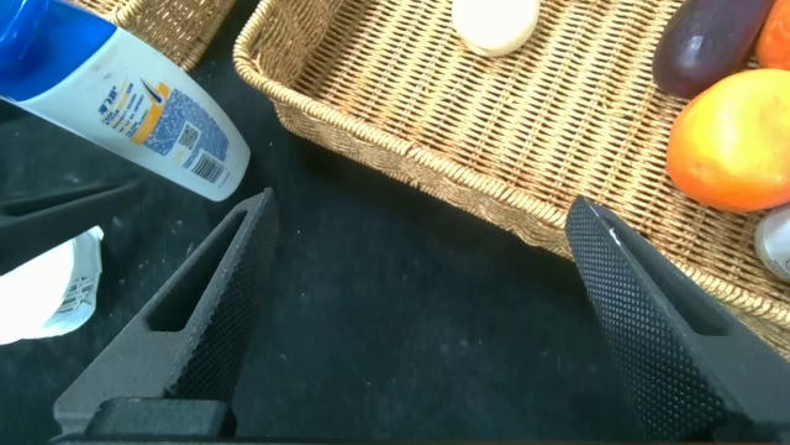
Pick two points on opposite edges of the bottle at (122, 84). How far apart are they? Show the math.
Physical size ≈ 5.5 cm
Edge pixels: (95, 142), (143, 42)
Apparent size = √((143 − 95)² + (142 − 42)²) = 111 px
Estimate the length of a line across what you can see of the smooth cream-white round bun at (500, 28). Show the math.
Physical size ≈ 5.3 cm
Edge pixels: (454, 28), (535, 28)
Apparent size = 535 − 454 = 81 px
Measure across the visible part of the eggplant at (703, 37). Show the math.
Physical size ≈ 4.6 cm
Edge pixels: (670, 21), (746, 59)
Apparent size = √((746 − 670)² + (59 − 21)²) = 85 px
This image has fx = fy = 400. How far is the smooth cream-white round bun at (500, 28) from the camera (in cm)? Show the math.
Depth = focal length × physical size / apparent size = 400 × 5.3 / 81 = 26.2 cm
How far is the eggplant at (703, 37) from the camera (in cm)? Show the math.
Depth = focal length × physical size / apparent size = 400 × 4.6 / 85 = 21.6 cm
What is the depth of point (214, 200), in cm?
29.6
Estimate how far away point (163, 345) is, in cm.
7.5
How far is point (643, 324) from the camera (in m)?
0.083
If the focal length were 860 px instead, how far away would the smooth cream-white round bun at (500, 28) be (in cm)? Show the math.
Depth = focal length × physical size / apparent size = 860 × 5.3 / 81 = 56.3 cm
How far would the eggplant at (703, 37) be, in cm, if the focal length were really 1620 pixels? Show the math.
Depth = focal length × physical size / apparent size = 1620 × 4.6 / 85 = 87.7 cm
